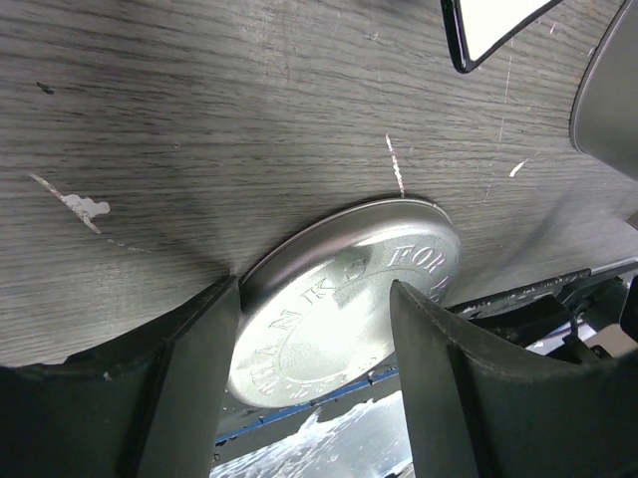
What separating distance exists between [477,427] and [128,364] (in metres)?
0.06

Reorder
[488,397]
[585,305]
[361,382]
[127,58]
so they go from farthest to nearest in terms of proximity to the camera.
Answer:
[585,305]
[361,382]
[127,58]
[488,397]

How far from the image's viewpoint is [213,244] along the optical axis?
0.433 feet

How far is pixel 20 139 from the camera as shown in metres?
0.08

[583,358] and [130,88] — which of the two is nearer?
[130,88]

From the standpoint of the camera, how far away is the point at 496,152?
17.8 cm

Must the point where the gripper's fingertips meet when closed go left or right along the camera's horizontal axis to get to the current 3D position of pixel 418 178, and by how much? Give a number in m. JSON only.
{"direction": "right", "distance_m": 0.043}

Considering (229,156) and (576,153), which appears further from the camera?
(576,153)

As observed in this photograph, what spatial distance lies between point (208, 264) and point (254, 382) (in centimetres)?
7.5

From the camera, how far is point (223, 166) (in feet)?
0.37

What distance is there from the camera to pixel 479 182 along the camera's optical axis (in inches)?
7.42

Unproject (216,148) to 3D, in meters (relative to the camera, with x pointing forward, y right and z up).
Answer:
(0.109, -0.028, 0.026)

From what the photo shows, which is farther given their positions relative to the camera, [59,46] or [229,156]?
[229,156]

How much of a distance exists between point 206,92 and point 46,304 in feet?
0.26

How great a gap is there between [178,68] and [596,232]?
37.4 centimetres

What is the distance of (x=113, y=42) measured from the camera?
0.08m

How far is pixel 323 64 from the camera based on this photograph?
0.351 feet

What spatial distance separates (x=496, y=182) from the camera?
0.20m

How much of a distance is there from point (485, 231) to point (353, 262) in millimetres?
114

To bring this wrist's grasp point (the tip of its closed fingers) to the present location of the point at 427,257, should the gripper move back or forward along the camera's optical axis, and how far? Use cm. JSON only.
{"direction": "forward", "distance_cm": 3.2}

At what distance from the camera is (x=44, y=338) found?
0.405ft

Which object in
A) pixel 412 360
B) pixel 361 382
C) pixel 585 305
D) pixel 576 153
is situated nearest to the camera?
pixel 412 360

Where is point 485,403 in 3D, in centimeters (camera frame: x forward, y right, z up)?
(6.3, 2.7, -2.7)

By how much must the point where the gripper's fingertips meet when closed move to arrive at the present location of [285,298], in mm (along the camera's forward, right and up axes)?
(1, -11, -5)

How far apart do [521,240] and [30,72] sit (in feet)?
0.90

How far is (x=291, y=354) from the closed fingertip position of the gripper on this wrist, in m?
0.05

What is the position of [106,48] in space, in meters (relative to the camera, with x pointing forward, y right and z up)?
(0.081, -0.044, 0.040)
